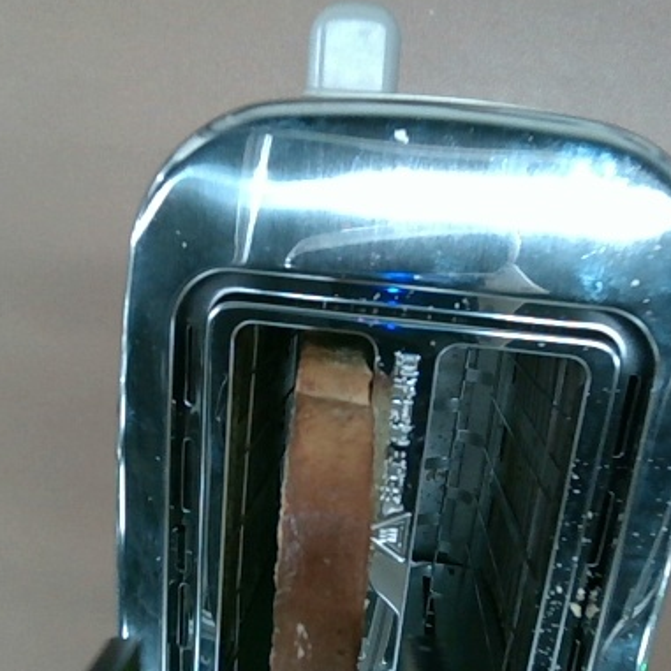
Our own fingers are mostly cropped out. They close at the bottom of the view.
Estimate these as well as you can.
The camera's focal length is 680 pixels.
gripper to the silver toaster located at x=414, y=173: go left or go right?
Right, as far as I can tell.

Vertical offset of the silver toaster located at x=414, y=173 w.r.t. gripper axis, gripper frame.
I'd say 116 mm up.

